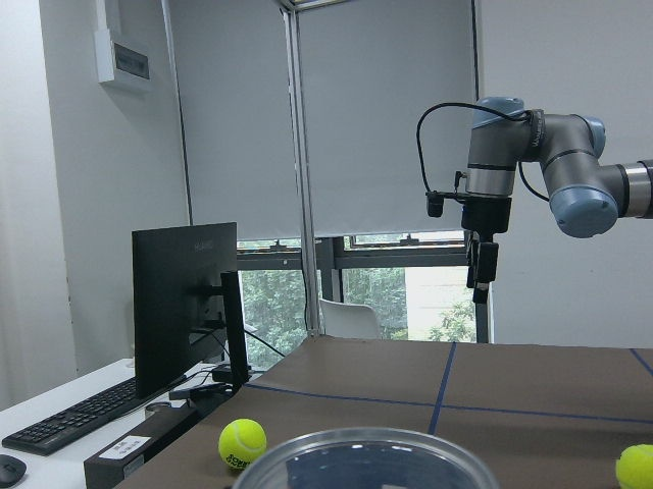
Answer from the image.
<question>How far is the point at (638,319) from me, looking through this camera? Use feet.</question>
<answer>6.8 ft.</answer>
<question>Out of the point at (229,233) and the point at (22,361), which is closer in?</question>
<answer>The point at (229,233).</answer>
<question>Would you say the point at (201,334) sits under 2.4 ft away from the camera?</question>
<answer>Nope.</answer>
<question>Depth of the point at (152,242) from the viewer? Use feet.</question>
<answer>3.0 ft.</answer>
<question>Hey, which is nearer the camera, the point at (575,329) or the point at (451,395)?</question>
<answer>The point at (451,395).</answer>
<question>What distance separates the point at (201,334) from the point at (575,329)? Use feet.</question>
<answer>5.8 ft.</answer>
